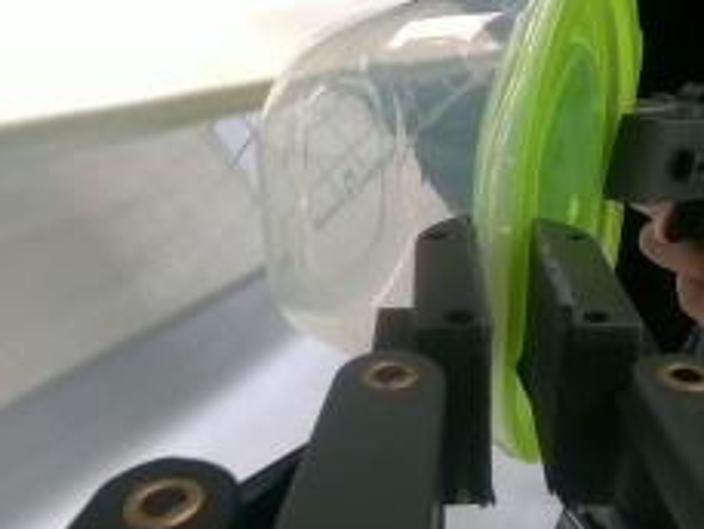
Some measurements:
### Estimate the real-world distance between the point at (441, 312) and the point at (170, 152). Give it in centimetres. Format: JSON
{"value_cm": 35.8}

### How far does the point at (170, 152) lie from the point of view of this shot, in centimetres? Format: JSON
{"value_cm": 41.6}

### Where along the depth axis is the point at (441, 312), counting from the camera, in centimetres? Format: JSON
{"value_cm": 8.4}

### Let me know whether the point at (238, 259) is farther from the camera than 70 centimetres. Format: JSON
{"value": false}

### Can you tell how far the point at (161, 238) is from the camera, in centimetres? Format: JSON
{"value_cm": 38.0}

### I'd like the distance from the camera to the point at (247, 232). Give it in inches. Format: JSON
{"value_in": 16.5}

